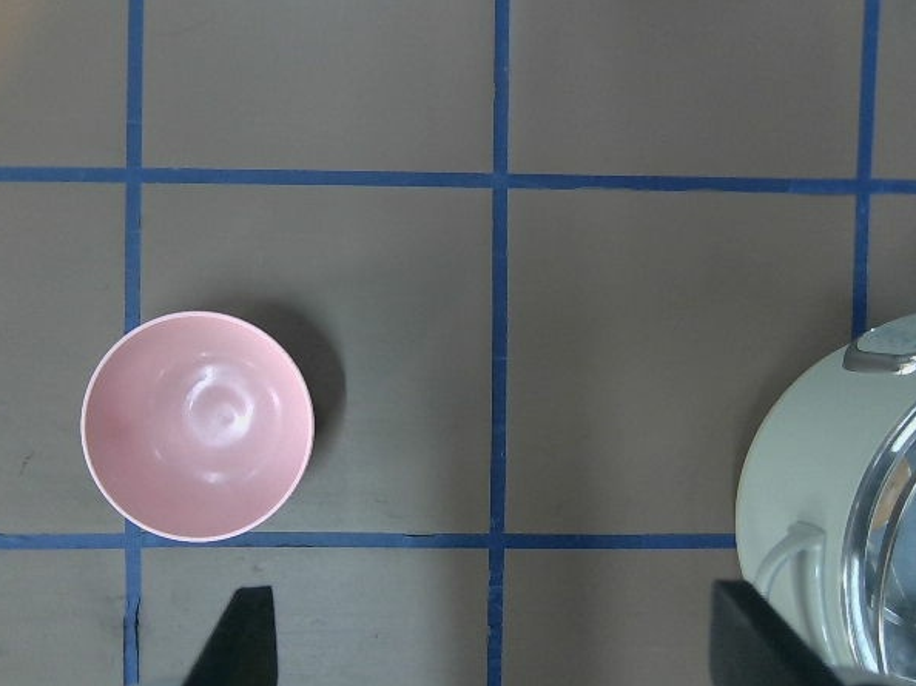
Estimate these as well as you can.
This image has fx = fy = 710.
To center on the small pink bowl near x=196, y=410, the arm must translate left.
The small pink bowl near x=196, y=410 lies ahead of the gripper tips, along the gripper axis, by 11.8 inches.
